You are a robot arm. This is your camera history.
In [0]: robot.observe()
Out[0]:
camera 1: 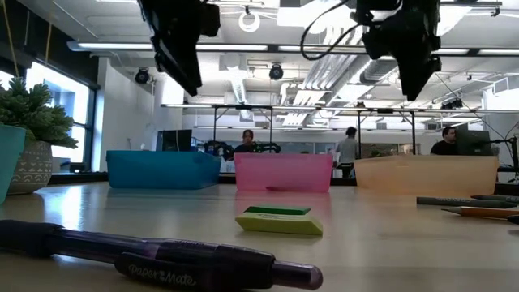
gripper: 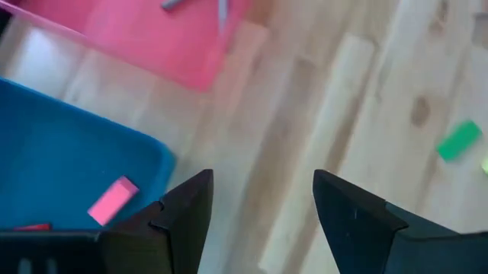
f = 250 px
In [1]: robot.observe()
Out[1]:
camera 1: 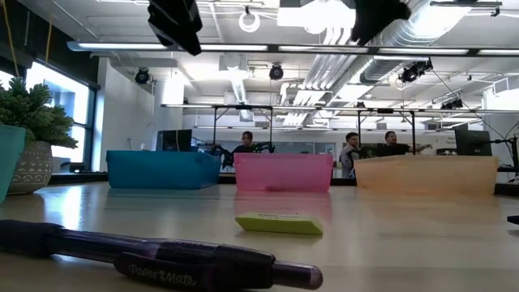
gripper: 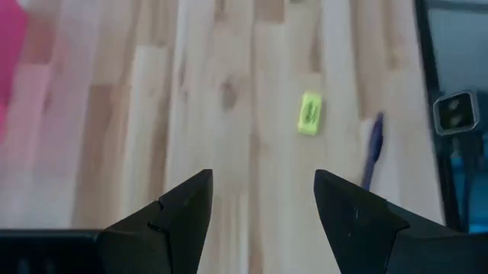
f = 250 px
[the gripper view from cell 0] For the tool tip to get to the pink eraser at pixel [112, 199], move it 15 cm to the left, 9 cm down and 12 cm forward.
